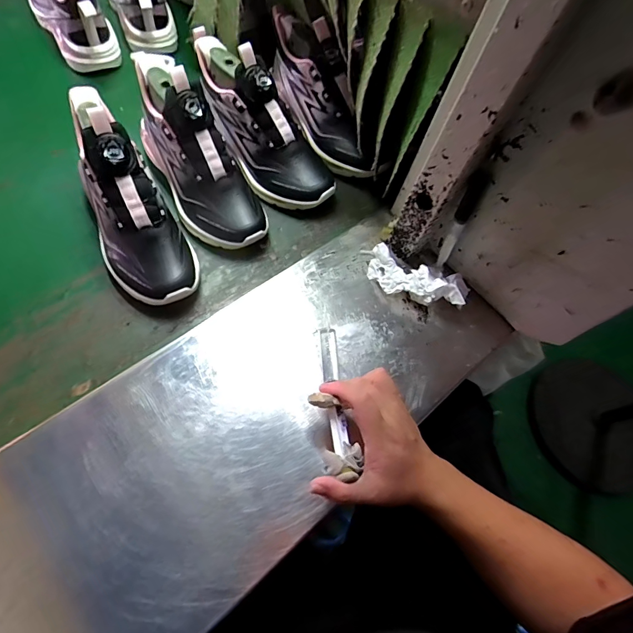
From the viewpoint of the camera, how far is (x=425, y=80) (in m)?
0.40

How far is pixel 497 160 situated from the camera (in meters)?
0.38

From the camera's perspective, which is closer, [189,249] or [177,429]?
[177,429]

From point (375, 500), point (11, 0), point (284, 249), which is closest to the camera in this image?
point (375, 500)

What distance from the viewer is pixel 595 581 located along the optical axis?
1.101 feet

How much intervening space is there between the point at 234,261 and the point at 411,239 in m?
0.22

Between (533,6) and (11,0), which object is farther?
(11,0)

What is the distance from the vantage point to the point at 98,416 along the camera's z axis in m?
0.38

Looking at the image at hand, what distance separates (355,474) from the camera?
0.34 m

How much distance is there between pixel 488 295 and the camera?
0.48 metres

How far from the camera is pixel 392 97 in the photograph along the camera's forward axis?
435mm

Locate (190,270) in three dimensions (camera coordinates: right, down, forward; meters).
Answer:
(-0.148, -0.054, 0.463)

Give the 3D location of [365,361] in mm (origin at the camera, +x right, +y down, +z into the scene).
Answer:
(55, 50, 445)

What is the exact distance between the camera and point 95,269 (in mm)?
474

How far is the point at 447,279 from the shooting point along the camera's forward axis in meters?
0.48

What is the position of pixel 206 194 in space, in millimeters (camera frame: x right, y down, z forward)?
(-136, -152, 492)

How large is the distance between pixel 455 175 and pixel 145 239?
1.091 ft

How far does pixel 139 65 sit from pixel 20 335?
1.126 ft

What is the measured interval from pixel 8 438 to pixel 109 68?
0.55 m

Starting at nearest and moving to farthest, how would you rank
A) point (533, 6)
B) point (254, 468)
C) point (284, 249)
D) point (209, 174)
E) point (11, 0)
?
1. point (533, 6)
2. point (254, 468)
3. point (209, 174)
4. point (284, 249)
5. point (11, 0)

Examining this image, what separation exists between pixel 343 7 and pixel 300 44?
13.0 cm

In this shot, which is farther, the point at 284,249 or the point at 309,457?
the point at 284,249

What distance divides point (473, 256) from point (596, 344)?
736 millimetres
